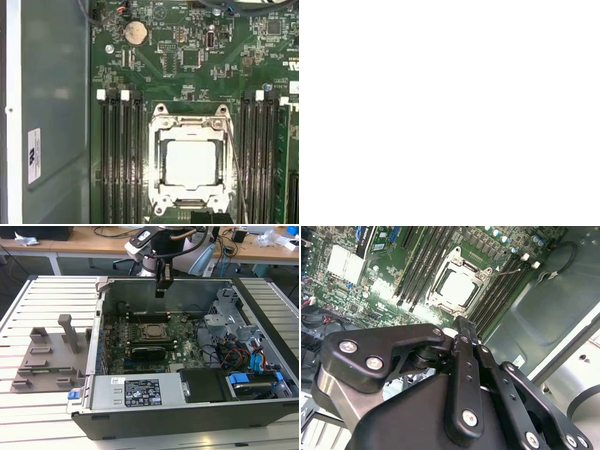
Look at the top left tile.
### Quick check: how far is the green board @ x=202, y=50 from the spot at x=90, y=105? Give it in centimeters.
Around 11.3 cm.

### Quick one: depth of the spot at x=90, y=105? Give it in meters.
Around 0.317 m.

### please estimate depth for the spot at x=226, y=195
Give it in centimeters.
Around 31.1 cm.

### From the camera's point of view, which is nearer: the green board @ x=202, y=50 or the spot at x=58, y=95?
The spot at x=58, y=95.

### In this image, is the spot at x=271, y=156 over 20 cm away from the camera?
Yes.

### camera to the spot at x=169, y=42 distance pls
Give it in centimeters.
Around 30.4 cm.

